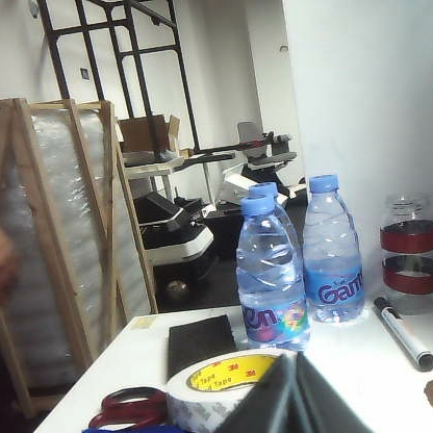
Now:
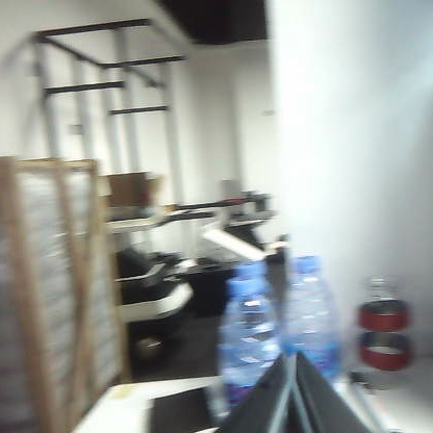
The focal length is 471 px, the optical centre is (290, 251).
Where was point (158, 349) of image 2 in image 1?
[185, 291]
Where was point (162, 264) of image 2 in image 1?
[185, 209]
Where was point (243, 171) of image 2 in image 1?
[260, 113]
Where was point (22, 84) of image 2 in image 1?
[27, 26]
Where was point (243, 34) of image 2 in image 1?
out of view
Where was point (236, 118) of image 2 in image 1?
[252, 53]
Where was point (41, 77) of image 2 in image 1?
[45, 18]
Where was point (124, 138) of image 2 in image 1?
[135, 82]
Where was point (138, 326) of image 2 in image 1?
[165, 269]
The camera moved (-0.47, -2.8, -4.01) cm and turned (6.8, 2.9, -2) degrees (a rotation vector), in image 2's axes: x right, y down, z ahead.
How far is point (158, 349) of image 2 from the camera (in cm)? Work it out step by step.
Same point in image 1: (185, 291)
Lens distortion: small
With the camera's turn undone = (185, 291) rotated by (-6.8, -2.9, 2) degrees = (155, 345)
Parallax in y = 345 − 349 = -4 px, too small to triangulate
Depth by eye ≈ 277.8 cm
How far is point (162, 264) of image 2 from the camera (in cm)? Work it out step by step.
Same point in image 1: (185, 209)
Lens distortion: small
With the camera's turn undone = (185, 209) rotated by (-6.8, -2.9, 2) degrees = (161, 261)
Parallax in y = 261 − 264 = -3 px, too small to triangulate
Depth by eye ≈ 325.7 cm
